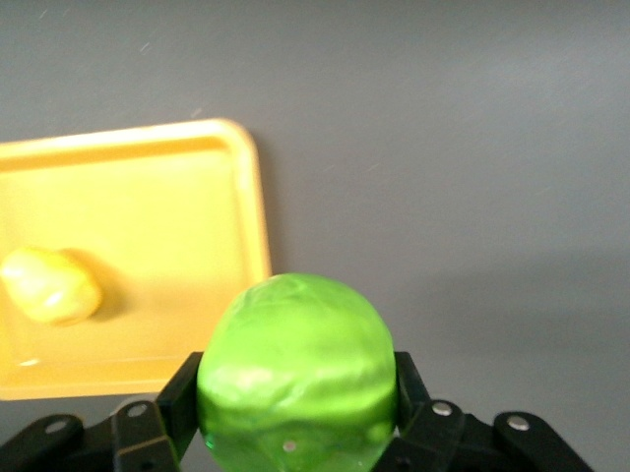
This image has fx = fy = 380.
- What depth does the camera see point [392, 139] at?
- 35.8 centimetres
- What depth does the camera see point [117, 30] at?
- 35.5 centimetres
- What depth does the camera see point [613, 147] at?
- 34.9 centimetres
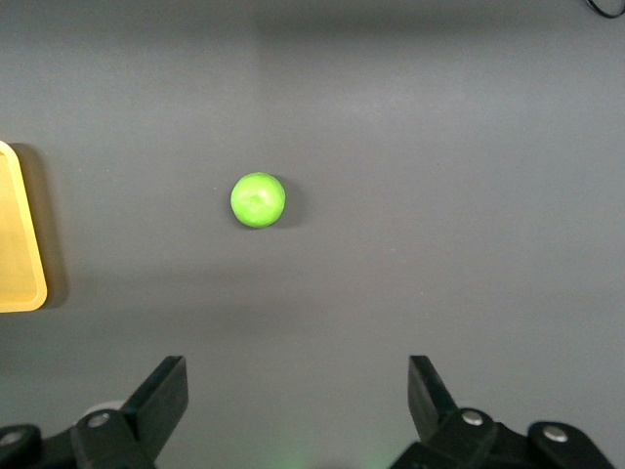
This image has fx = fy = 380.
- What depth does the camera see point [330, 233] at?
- 58.5 centimetres
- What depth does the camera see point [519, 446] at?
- 10.0 centimetres
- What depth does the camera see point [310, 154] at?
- 56.0 centimetres
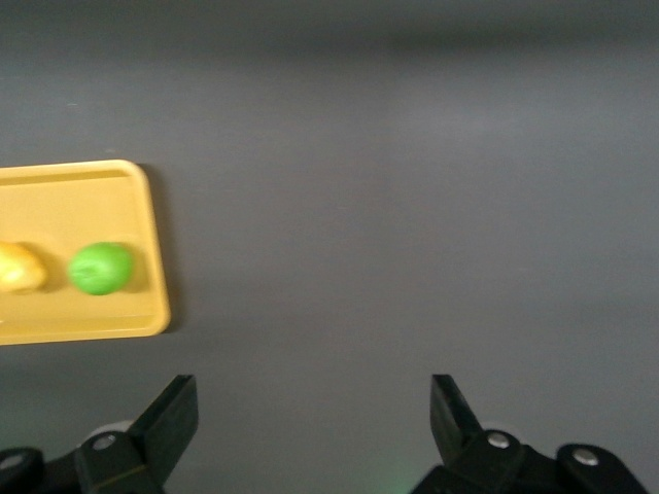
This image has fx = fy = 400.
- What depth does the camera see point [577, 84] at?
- 54.9 centimetres
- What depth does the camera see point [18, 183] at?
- 57.4 centimetres
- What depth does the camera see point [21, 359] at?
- 63.2 centimetres
